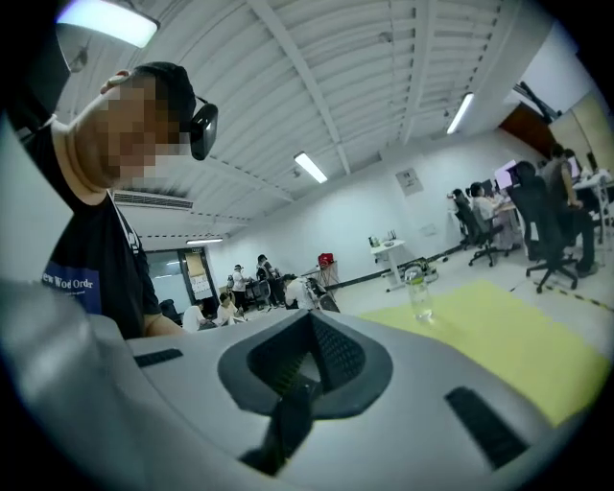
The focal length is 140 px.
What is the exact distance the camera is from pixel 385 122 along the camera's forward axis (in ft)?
6.782

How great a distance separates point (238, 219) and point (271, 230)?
122.5cm

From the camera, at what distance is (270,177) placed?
9.775ft

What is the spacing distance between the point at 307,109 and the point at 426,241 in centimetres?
342.8

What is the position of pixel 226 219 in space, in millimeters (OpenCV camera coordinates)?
(-2504, -734, 4155)

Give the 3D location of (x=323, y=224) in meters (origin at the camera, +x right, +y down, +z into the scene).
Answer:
(0.437, -0.476, 3.834)

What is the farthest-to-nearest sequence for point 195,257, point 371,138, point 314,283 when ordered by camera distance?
point 195,257 > point 371,138 > point 314,283

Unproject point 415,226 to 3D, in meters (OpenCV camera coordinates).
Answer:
(2.441, -0.358, 2.819)

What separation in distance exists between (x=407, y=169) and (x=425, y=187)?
594 mm

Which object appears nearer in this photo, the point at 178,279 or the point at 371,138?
the point at 371,138

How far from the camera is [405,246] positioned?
2968 mm

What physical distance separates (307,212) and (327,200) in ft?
2.135

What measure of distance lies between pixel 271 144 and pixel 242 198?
1781mm

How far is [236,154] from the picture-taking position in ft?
6.540

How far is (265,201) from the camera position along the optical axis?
4084mm

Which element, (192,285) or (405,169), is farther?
(192,285)

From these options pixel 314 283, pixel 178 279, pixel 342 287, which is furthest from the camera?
pixel 178 279

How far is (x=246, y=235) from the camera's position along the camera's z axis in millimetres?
5029

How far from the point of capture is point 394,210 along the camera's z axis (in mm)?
3030

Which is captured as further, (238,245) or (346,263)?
(238,245)

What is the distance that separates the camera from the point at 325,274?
3660mm

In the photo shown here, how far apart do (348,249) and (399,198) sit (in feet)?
5.662

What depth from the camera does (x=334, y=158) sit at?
2.975 m
